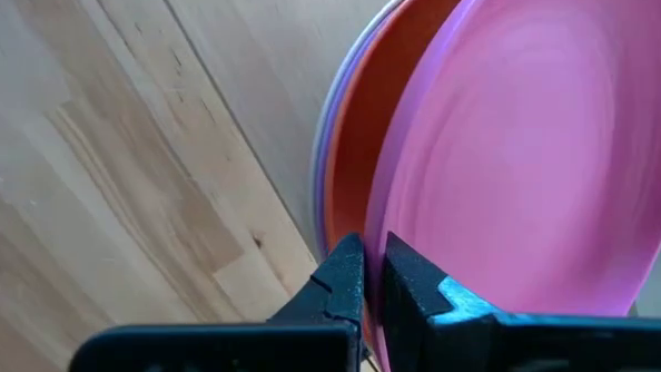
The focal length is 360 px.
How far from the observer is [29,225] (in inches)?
10.35

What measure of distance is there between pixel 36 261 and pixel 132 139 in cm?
11.4

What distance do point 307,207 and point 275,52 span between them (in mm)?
73

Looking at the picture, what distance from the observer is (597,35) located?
0.141 meters

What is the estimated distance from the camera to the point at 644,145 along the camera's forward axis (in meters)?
0.168

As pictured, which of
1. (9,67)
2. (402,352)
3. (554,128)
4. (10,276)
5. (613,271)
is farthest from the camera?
(10,276)

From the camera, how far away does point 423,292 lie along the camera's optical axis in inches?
2.65

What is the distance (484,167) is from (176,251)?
26.0cm

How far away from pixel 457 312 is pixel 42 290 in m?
0.327

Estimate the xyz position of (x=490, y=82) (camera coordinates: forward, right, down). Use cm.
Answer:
(12.7, 5.7, -3.7)

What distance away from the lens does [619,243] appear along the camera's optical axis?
0.174m

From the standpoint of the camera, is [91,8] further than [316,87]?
Yes

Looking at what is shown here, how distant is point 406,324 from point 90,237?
0.290 meters

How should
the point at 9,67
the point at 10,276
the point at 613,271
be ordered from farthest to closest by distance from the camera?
the point at 10,276 > the point at 9,67 > the point at 613,271

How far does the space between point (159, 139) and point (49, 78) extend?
79mm

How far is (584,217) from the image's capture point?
16.9cm

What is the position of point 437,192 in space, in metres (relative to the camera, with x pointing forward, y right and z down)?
(0.130, 0.039, 0.002)

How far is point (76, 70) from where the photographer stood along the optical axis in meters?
0.255

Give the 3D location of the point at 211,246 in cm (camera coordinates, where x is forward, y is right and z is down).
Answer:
(31.5, -10.3, 5.3)

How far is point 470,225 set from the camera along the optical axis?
14.1 cm

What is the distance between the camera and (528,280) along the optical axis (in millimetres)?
161

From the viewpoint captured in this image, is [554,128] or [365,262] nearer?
[365,262]

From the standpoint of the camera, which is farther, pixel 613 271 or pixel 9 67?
pixel 9 67
